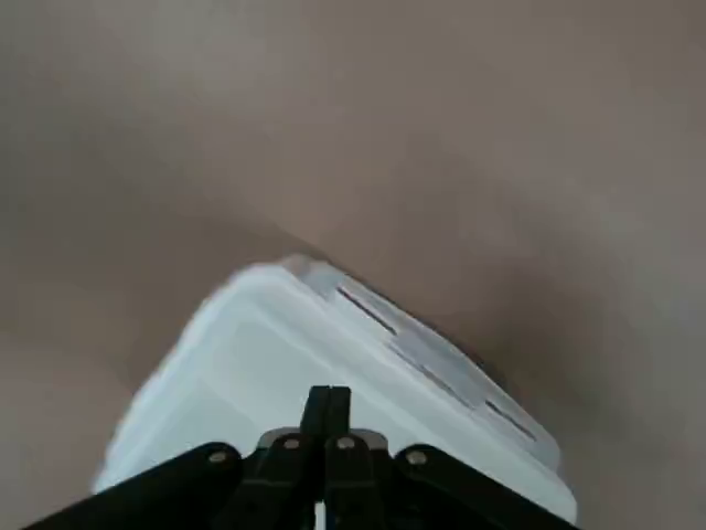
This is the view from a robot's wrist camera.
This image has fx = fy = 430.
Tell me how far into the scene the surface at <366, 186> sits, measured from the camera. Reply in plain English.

Looking through the camera, the surface at <366, 186> is about 0.303 metres away.

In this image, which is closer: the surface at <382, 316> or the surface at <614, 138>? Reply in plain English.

Of the two, the surface at <382, 316> and the surface at <614, 138>, the one nearest the camera is the surface at <382, 316>.

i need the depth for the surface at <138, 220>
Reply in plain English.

Measured from the camera, the surface at <138, 220> is 0.313 metres away.

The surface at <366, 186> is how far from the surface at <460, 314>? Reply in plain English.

The distance separating the surface at <460, 314> and the surface at <366, 186> is roughly 0.116 metres.

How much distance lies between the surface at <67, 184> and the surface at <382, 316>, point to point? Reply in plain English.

The vector from the surface at <67, 184> to the surface at <382, 316> has a length of 0.256 metres.

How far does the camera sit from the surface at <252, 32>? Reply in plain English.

Along the camera's viewing axis, the surface at <252, 32> is 0.287 metres out.

